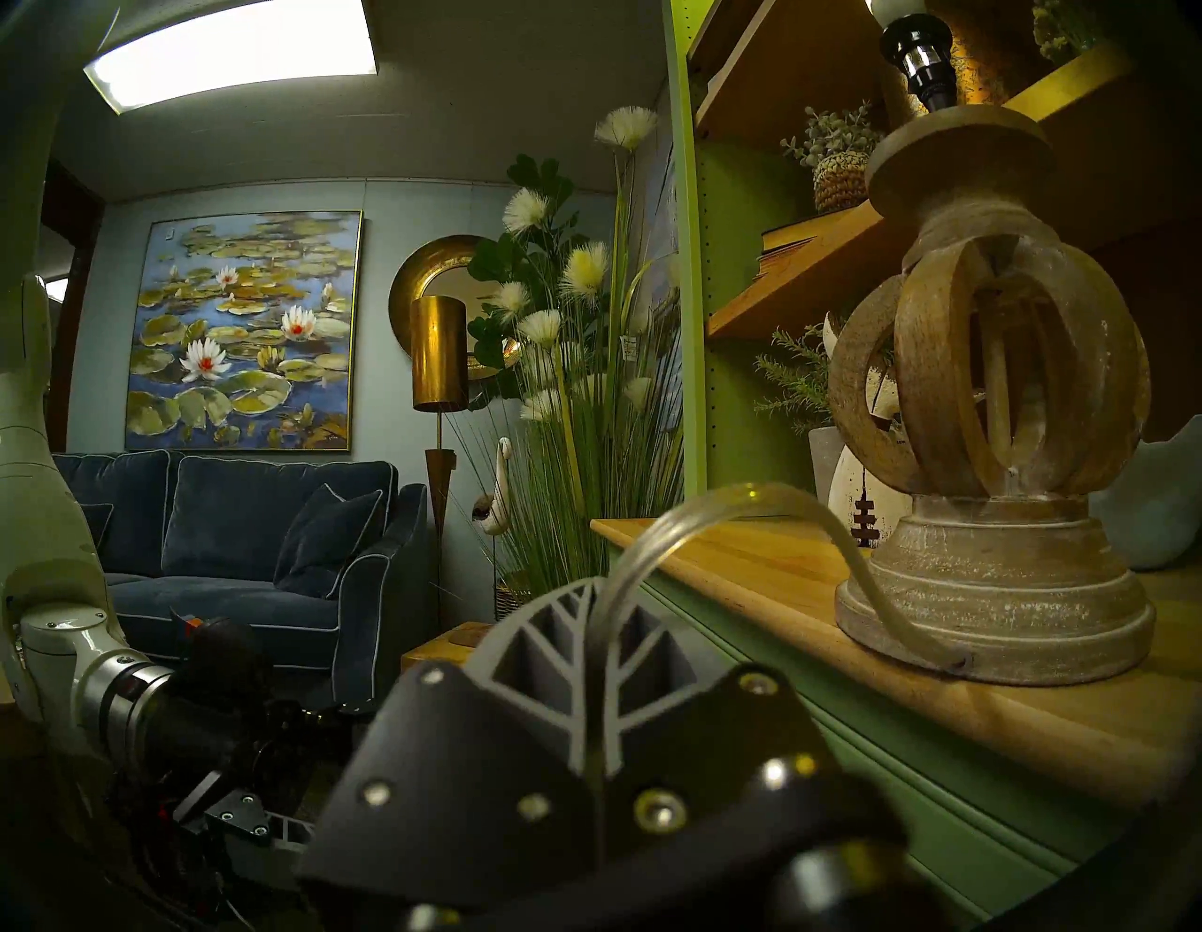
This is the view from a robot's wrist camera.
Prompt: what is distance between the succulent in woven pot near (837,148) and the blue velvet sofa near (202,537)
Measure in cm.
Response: The vector from the succulent in woven pot near (837,148) to the blue velvet sofa near (202,537) has a length of 215.2 cm.

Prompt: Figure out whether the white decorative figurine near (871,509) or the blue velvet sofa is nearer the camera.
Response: Checking the blue velvet sofa against the white decorative figurine near (871,509), the one with less depth is the white decorative figurine.

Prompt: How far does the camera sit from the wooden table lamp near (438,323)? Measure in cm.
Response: In camera coordinates, the wooden table lamp near (438,323) has a depth of 167.7 cm.

